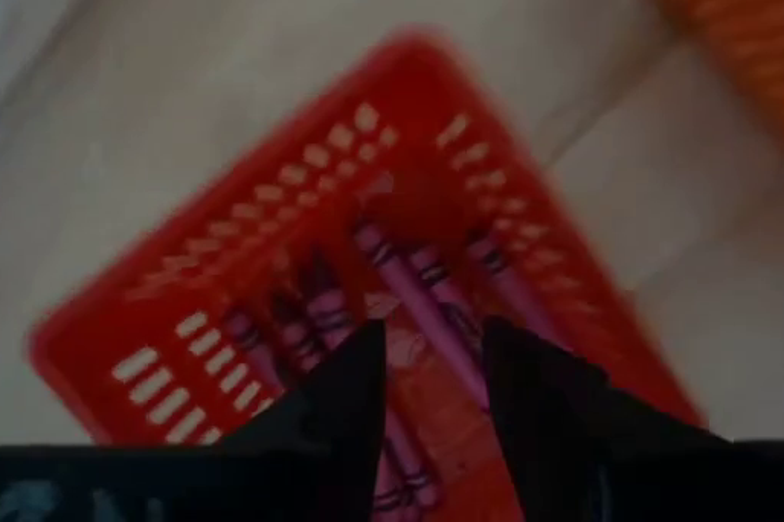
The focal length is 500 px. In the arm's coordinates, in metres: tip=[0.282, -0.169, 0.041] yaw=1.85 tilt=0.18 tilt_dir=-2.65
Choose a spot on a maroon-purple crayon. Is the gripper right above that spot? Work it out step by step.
Maroon-purple crayon: pixel (427, 261)
Where the gripper would land: (434, 290)
Offset right in the picture ≈ -0.003 m
Offset up in the picture ≈ 0.009 m
Picture right, in the arm's axes = (cos(yaw), sin(yaw)) = (cos(1.85), sin(1.85)) = (-0.276, 0.961)
Picture up, in the arm's axes = (-sin(yaw), cos(yaw)) = (-0.961, -0.276)
Move = offset right * picture right + offset up * picture up = -0.003 * (-0.276, 0.961) + 0.009 * (-0.961, -0.276) = (-0.008, -0.005) m
Goal = tip + move = (0.282, -0.169) + (-0.008, -0.005) = (0.274, -0.174) m
Length of the move = sqrt((-0.008)^2 + (-0.005)^2) = 0.009 m
Lined up (within 0.02 m)? 0.009 < 0.02, so yes
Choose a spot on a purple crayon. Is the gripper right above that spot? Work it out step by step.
Purple crayon: pixel (400, 278)
Where the gripper would land: (434, 290)
Offset right in the picture ≈ -0.010 m
Offset up in the picture ≈ 0.004 m
Picture right, in the arm's axes = (cos(yaw), sin(yaw)) = (cos(1.85), sin(1.85)) = (-0.276, 0.961)
Picture up, in the arm's axes = (-sin(yaw), cos(yaw)) = (-0.961, -0.276)
Move = offset right * picture right + offset up * picture up = -0.010 * (-0.276, 0.961) + 0.004 * (-0.961, -0.276) = (-0.001, -0.011) m
Goal = tip + move = (0.282, -0.169) + (-0.001, -0.011) = (0.281, -0.180) m
Length of the move = sqrt((-0.001)^2 + (-0.011)^2) = 0.011 m
Lined up (within 0.02 m)? 0.011 < 0.02, so yes
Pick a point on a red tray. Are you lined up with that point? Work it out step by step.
Red tray: pixel (115, 359)
Where the gripper would land: (434, 290)
Offset right in the picture ≈ -0.081 m
Offset up in the picture ≈ -0.009 m
Picture right, in the arm's axes = (cos(yaw), sin(yaw)) = (cos(1.85), sin(1.85)) = (-0.276, 0.961)
Picture up, in the arm's axes = (-sin(yaw), cos(yaw)) = (-0.961, -0.276)
Move = offset right * picture right + offset up * picture up = -0.081 * (-0.276, 0.961) + (-0.009) * (-0.961, -0.276) = (0.031, -0.075) m
Goal = tip + move = (0.282, -0.169) + (0.031, -0.075) = (0.313, -0.244) m
Length of the move = sqrt(0.031^2 + (-0.075)^2) = 0.081 m
Lined up (within 0.02 m)? 0.081 >= 0.02, so no
